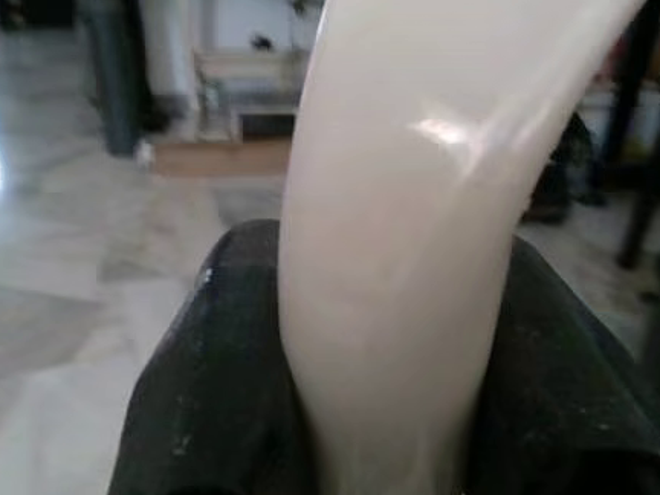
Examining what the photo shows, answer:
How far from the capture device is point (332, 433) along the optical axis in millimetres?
62

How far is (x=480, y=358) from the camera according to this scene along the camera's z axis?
0.204ft

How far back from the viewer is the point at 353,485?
0.213 feet

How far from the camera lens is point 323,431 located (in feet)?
0.205

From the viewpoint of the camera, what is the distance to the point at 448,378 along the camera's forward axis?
0.198ft

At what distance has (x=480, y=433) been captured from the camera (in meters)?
0.065

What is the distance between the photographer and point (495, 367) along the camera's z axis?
65mm

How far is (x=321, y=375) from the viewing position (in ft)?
0.198
